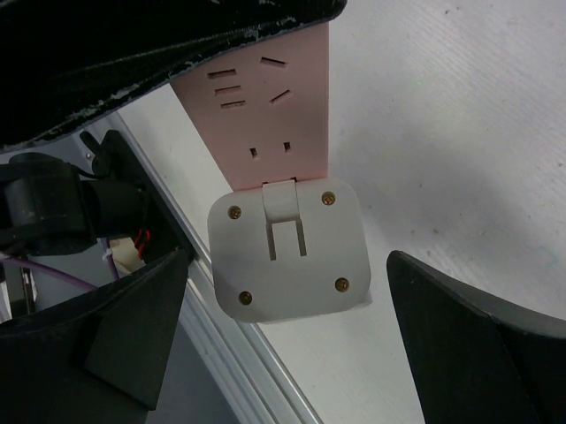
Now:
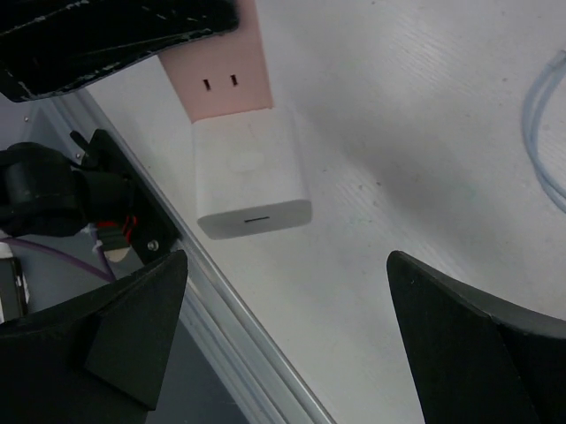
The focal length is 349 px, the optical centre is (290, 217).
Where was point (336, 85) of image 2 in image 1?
[391, 108]
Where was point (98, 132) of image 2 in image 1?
[110, 133]
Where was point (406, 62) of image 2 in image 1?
[483, 90]
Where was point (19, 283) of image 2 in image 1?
[26, 281]
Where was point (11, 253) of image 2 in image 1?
hidden
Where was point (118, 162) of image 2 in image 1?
[131, 169]
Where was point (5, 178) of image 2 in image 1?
[5, 198]
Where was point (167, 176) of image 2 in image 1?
[185, 189]
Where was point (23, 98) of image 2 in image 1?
moved
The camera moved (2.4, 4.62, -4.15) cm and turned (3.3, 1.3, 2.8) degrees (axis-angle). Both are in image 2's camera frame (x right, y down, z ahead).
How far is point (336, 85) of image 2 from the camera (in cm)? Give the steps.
In image 1: (391, 108)
Lens distortion: small
Corrected for the turn = (391, 108) rotated by (-3.3, -1.3, -2.8) degrees = (376, 126)
Parallax in y = 126 - 85 = 41 px
Pixels from centre = 126 - 217 = -91 px
Depth = (focal length * move down - pixels from centre * move ahead) / parallax = (349 * 4.62 - (-91) * (-4.15)) / 41 = (1612.38 - 377.65) / 41 = 1234.73 / 41 = 30.1 cm
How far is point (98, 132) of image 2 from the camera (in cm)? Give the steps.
In image 1: (110, 133)
Lens distortion: small
Corrected for the turn = (110, 133) rotated by (-3.3, -1.3, -2.8) degrees = (99, 162)
Parallax in y = 162 - 132 = 30 px
Pixels from centre = 162 - 217 = -55 px
Depth = (focal length * move down - pixels from centre * move ahead) / parallax = (349 * 4.62 - (-55) * (-4.15)) / 30 = (1612.38 - 228.25) / 30 = 1384.13 / 30 = 46.1 cm
